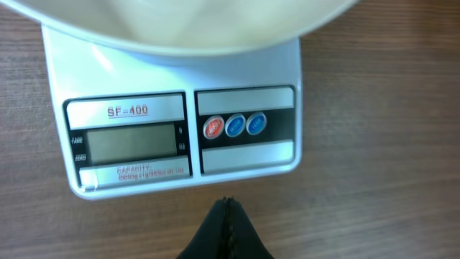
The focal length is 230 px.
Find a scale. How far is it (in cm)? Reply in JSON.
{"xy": [171, 124], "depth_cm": 14.3}
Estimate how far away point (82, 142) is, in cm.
13.4
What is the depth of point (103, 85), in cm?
13.1
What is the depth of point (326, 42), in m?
0.18
